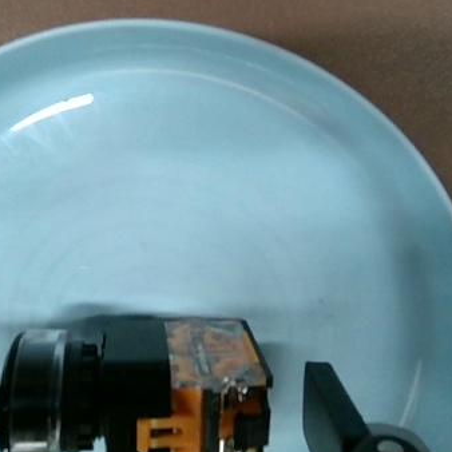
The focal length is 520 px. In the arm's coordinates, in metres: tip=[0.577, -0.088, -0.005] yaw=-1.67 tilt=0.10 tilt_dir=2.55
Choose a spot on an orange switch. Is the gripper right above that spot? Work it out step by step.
Orange switch: pixel (153, 396)
Where the gripper would land: (150, 390)
Offset right in the image: about 0.005 m
Offset up in the image: about 0.021 m
Image right, in the arm's axes = (cos(yaw), sin(yaw)) = (cos(-1.67), sin(-1.67)) = (-0.099, -0.995)
Image up, in the arm's axes = (-sin(yaw), cos(yaw)) = (0.995, -0.099)
Move = offset right * image right + offset up * image up = 0.005 * (-0.099, -0.995) + 0.021 * (0.995, -0.099) = (0.020, -0.007) m
Goal = tip + move = (0.577, -0.088) + (0.020, -0.007) = (0.597, -0.095) m
Length of the move = sqrt(0.020^2 + (-0.007)^2) = 0.021 m
Lined up (within 0.02 m)? 0.021 >= 0.02, so no
